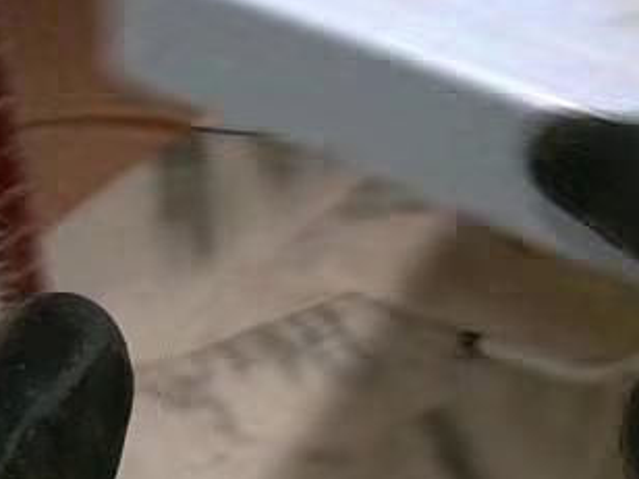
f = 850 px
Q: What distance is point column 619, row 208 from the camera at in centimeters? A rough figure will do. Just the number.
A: 17
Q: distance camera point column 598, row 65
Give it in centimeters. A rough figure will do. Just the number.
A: 25
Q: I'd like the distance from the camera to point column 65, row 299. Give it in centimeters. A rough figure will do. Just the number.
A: 10
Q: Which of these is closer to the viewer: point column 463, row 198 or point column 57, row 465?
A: point column 57, row 465
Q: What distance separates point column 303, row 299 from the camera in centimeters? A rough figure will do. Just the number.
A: 115
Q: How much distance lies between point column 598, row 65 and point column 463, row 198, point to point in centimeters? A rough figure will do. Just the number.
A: 5
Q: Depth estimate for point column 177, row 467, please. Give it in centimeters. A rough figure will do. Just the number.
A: 93
